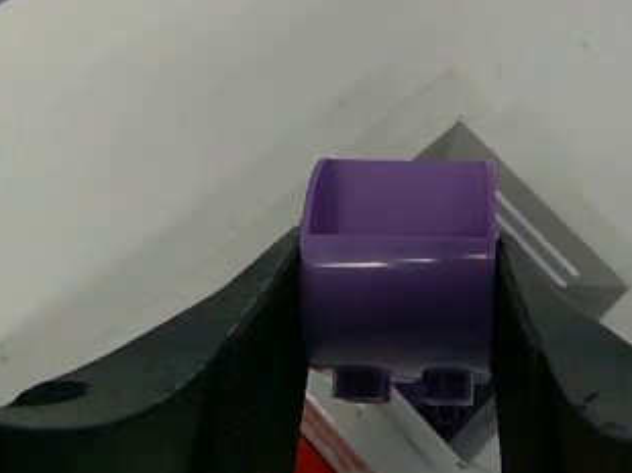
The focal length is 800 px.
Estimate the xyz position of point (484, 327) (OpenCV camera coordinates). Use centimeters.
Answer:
(2.7, 1.4, 12.6)

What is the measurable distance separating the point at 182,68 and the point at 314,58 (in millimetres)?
65

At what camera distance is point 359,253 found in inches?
5.00

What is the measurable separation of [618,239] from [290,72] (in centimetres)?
20.9

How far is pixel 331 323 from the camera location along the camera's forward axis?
0.130 metres

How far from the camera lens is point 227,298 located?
0.369ft

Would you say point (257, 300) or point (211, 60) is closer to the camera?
point (257, 300)

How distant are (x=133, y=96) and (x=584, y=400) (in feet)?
1.140

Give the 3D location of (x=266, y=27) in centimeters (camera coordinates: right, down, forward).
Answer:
(-2.5, -10.7, 40.8)

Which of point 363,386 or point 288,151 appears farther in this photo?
point 288,151

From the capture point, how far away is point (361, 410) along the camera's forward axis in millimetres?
220

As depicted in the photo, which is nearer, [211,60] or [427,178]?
[427,178]

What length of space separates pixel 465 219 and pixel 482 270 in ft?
0.042

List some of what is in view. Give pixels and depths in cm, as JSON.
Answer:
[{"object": "white bin", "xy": [569, 268], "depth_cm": 25.7}, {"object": "purple lego", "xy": [396, 278], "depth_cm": 12.5}]

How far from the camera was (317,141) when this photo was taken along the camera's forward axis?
38.9 centimetres

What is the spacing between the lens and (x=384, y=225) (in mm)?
136

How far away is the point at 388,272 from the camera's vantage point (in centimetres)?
12.6

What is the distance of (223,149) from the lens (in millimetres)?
385
